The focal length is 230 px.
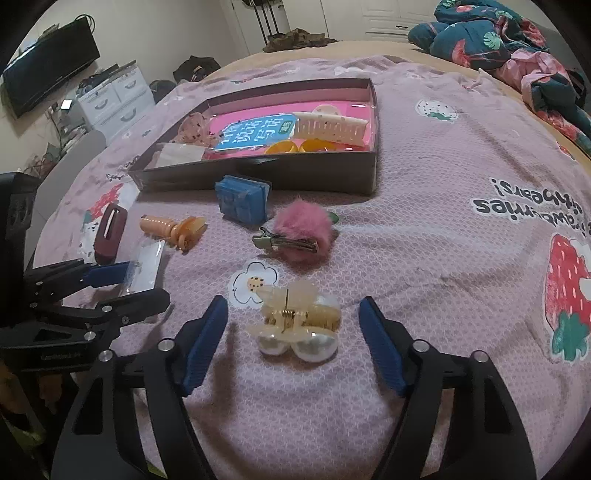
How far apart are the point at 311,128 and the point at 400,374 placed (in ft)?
0.66

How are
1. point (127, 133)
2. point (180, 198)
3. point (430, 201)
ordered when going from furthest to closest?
point (127, 133), point (180, 198), point (430, 201)

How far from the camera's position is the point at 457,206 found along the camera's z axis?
0.457ft

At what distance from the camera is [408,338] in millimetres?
77

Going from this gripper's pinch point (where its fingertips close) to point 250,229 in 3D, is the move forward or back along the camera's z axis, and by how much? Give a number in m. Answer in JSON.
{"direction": "forward", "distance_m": 0.048}

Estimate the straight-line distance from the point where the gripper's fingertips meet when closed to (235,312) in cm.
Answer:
3.8

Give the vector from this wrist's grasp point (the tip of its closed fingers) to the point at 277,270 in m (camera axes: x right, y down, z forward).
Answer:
(-0.012, -0.018, 0.018)

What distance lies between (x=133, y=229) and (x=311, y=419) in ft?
0.83

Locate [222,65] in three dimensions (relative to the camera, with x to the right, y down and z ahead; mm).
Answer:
(-919, -2295, 2159)

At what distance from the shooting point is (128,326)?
0.14 meters

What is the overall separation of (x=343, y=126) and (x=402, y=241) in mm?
121

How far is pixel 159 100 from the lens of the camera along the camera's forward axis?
4.023ft

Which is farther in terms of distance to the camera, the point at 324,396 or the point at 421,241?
the point at 421,241

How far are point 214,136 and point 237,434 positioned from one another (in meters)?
0.29

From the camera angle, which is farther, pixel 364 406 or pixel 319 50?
pixel 319 50

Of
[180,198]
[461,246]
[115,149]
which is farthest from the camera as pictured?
[115,149]

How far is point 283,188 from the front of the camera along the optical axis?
19.1 centimetres

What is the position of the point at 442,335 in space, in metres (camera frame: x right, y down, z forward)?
(0.078, 0.049, 0.093)

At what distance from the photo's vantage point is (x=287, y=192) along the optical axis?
0.19 meters

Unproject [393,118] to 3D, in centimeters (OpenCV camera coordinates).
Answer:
(12.1, -15.1, 22.7)

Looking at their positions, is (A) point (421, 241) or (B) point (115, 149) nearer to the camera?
(A) point (421, 241)

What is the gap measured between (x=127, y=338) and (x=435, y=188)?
275 mm

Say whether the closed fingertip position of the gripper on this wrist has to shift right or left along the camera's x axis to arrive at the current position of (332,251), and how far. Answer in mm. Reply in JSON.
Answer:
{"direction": "right", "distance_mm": 24}

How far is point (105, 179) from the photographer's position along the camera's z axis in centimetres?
34.5

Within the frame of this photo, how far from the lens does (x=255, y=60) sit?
882mm

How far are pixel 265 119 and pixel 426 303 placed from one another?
0.30m

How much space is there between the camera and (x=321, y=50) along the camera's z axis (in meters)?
0.78
